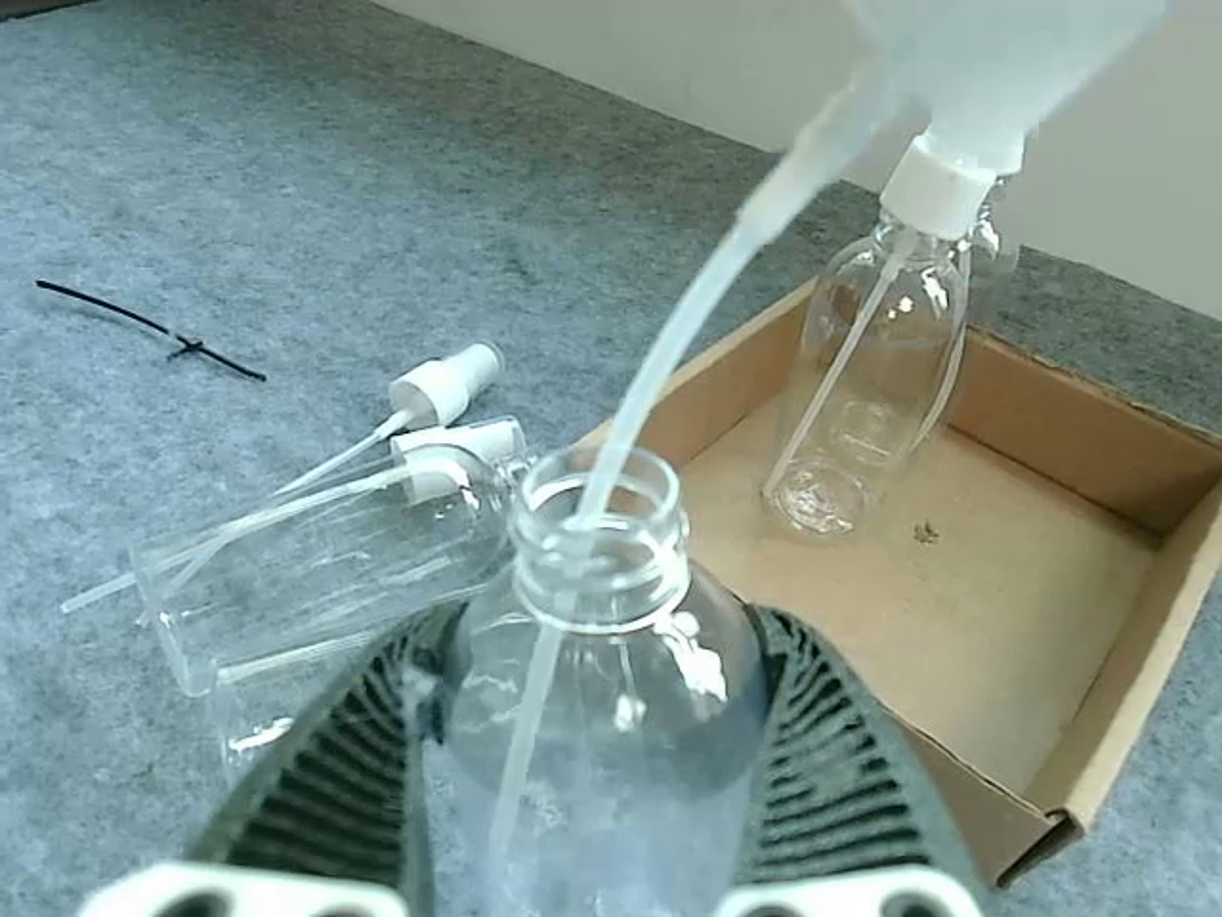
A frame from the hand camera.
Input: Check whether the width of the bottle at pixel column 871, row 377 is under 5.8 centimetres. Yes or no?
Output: yes
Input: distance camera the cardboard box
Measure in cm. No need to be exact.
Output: ~26 centimetres
